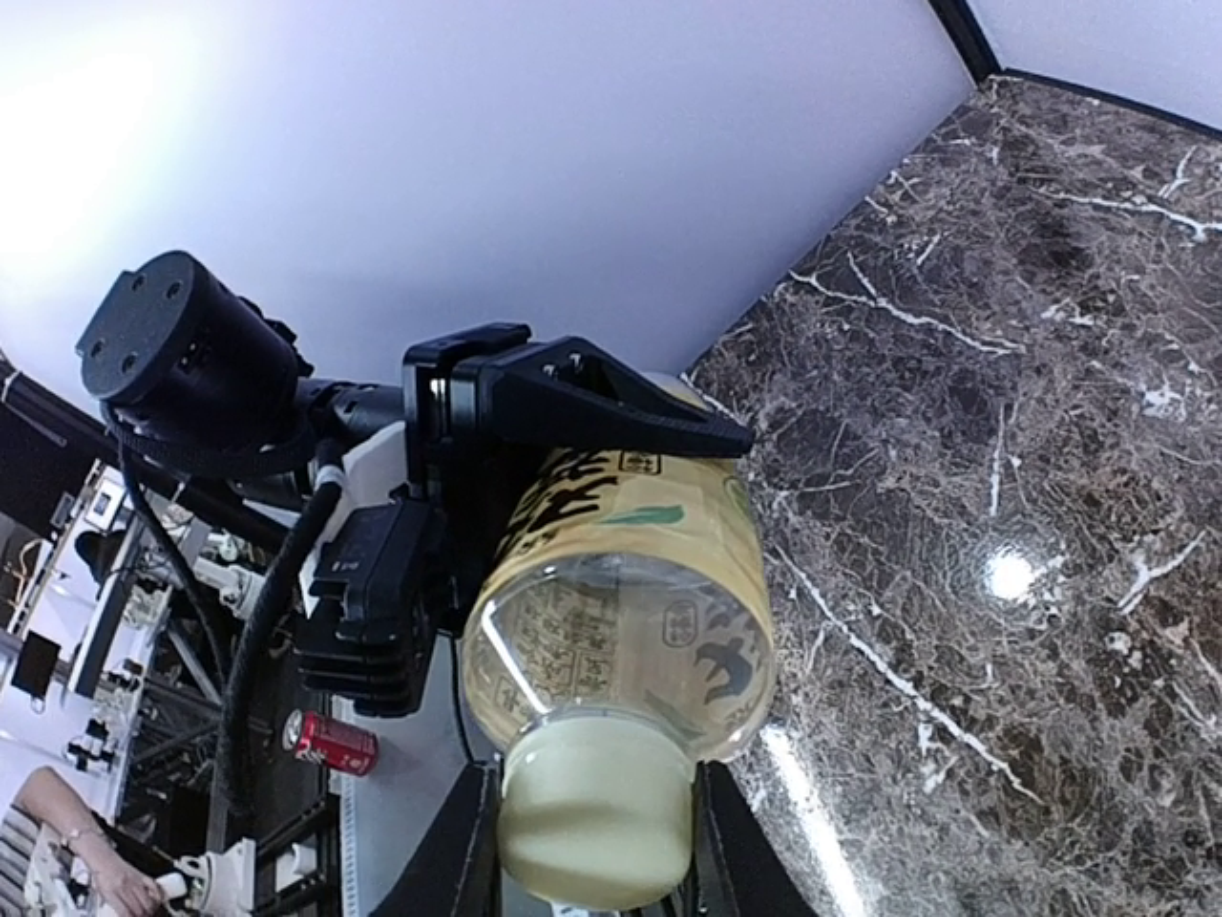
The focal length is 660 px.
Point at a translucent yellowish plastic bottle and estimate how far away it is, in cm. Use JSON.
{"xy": [621, 663], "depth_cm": 11.2}
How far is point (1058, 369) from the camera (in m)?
0.375
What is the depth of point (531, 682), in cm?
11.3
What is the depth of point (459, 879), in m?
0.064
